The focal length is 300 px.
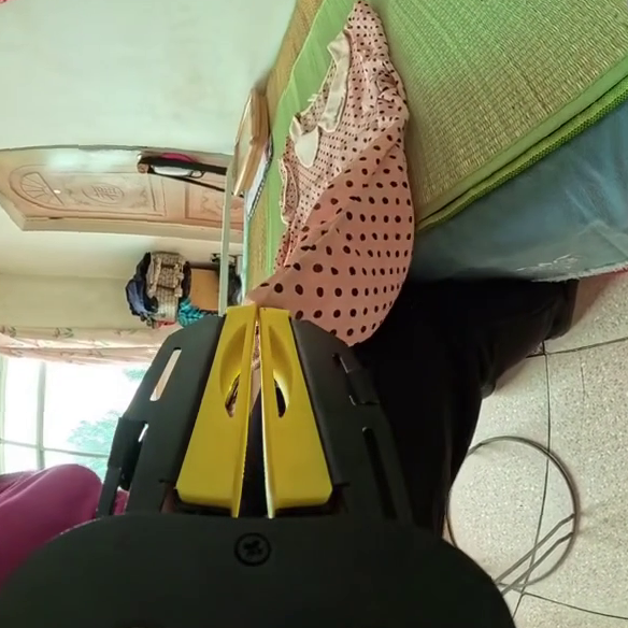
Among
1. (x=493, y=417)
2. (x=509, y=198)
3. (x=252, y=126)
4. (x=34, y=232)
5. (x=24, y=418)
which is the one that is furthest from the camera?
(x=24, y=418)

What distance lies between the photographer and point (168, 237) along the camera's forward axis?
2.224 m

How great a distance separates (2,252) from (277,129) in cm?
303.3

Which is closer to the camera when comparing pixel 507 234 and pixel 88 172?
pixel 507 234

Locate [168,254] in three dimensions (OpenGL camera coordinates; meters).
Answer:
(-1.286, 0.547, -2.432)

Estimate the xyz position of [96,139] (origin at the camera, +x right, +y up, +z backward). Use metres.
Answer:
(-1.101, 0.951, -1.142)

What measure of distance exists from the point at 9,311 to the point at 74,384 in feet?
3.847

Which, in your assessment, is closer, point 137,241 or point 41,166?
point 41,166

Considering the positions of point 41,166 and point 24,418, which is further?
point 24,418

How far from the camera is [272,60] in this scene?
3.145 feet

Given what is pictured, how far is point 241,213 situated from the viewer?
2196 mm

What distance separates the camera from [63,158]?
118.9cm

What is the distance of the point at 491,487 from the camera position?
2.406 ft

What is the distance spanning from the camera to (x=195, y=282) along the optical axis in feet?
8.557

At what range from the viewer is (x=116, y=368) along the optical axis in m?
2.789

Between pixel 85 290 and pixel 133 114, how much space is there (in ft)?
7.893

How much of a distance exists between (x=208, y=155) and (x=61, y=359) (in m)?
2.672

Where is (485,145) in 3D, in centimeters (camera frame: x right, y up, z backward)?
(17.1, 15.7, -24.3)

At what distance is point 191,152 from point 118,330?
2191 mm

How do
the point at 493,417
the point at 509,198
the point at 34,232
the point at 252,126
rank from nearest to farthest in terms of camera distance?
the point at 509,198 → the point at 493,417 → the point at 252,126 → the point at 34,232

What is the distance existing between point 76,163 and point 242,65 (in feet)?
3.849

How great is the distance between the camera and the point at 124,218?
79.22 inches

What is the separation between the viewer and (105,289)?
275.4cm
